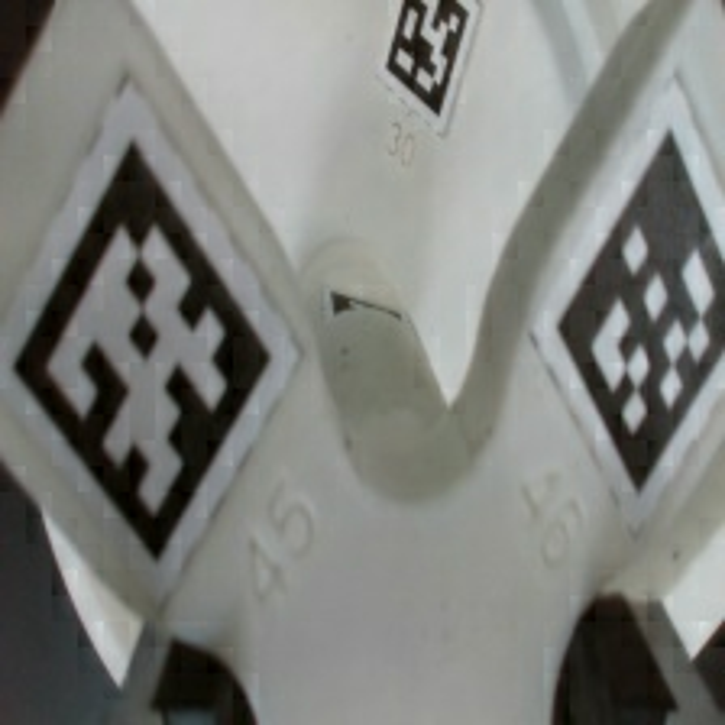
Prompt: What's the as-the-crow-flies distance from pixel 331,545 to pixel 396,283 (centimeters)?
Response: 11.6 centimeters

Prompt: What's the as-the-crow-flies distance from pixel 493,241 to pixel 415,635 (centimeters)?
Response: 12.3 centimeters

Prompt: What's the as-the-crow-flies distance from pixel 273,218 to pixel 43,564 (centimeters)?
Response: 11.0 centimeters

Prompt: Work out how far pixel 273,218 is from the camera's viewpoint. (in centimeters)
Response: 17.0 centimeters

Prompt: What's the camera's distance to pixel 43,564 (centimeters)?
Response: 18.5 centimeters

